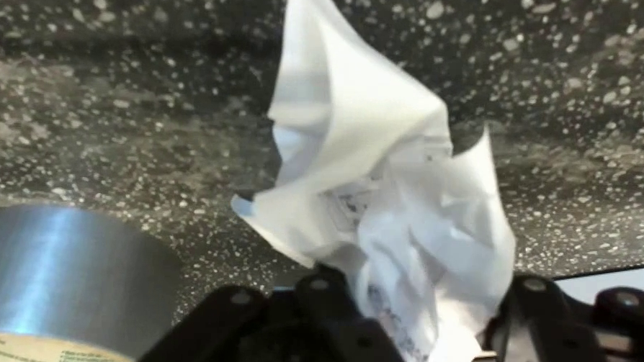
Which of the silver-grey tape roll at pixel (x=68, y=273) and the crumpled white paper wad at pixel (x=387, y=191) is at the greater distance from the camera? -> The silver-grey tape roll.
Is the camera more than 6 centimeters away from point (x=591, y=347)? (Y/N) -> Y.
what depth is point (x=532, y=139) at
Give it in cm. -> Approx. 15.2 centimeters.
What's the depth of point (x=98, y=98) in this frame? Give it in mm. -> Approx. 144 millimeters.
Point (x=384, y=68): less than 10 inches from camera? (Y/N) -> Y.
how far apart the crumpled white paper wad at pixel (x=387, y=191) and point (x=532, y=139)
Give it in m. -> Approx. 0.048 meters.
